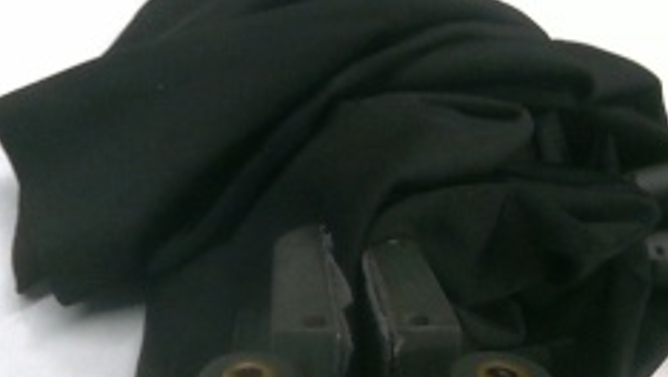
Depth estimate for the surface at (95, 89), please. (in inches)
I'd estimate 6.8 in.
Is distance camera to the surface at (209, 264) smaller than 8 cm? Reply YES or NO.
NO.
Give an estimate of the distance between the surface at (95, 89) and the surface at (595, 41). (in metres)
0.296 m or so.
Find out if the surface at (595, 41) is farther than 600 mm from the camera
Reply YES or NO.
NO.
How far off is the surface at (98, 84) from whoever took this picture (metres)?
0.172 m, roughly.
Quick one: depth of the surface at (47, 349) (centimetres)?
Somewhere near 15.3 cm.
